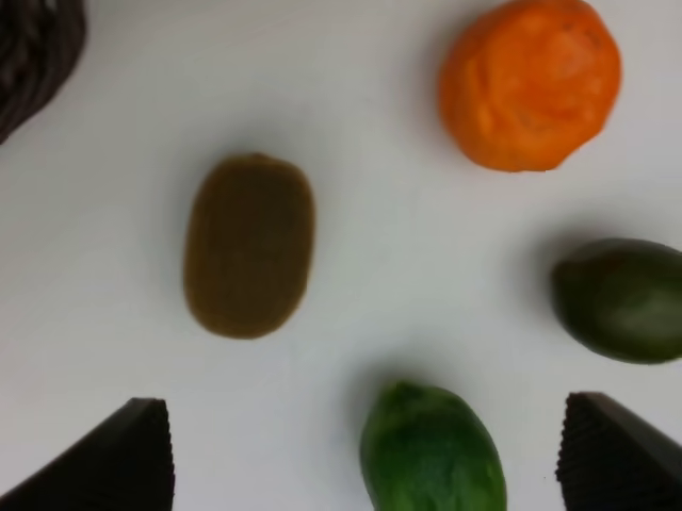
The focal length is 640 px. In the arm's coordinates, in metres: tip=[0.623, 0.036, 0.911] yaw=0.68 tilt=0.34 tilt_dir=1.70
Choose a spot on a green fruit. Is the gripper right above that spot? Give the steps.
Green fruit: at (429, 458)
Where the gripper would land: (293, 300)
Gap right in the image ≈ 0.051 m
Gap up in the image ≈ -0.063 m
Image right, in the arm's axes = (cos(yaw), sin(yaw)) = (cos(0.68), sin(0.68)) = (0.778, 0.629)
Image up, in the arm's axes = (-sin(yaw), cos(yaw)) = (-0.629, 0.778)
Move = gap right × image right + gap up × image up = 0.051 × (0.778, 0.629) + (-0.063) × (-0.629, 0.778) = (0.079, -0.017) m
New position = tip + move = (0.623, 0.036) + (0.079, -0.017) = (0.702, 0.019) m
Length of the move = √(0.079² + (-0.017)²) = 0.081 m
Lined up (within 0.02 m)? 0.081 ≥ 0.02, so no
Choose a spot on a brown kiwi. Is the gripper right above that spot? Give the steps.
Brown kiwi: at (252, 224)
Where the gripper would land: (293, 300)
Gap right in the image ≈ -0.015 m
Gap up in the image ≈ 0.030 m
Image right, in the arm's axes = (cos(yaw), sin(yaw)) = (cos(0.68), sin(0.68)) = (0.778, 0.629)
Image up, in the arm's axes = (-sin(yaw), cos(yaw)) = (-0.629, 0.778)
Move = gap right × image right + gap up × image up = -0.015 × (0.778, 0.629) + 0.030 × (-0.629, 0.778) = (-0.031, 0.014) m
New position = tip + move = (0.623, 0.036) + (-0.031, 0.014) = (0.592, 0.050) m
Length of the move = √((-0.031)² + 0.014²) = 0.034 m
Lined up (within 0.02 m)? 0.034 ≥ 0.02, so no
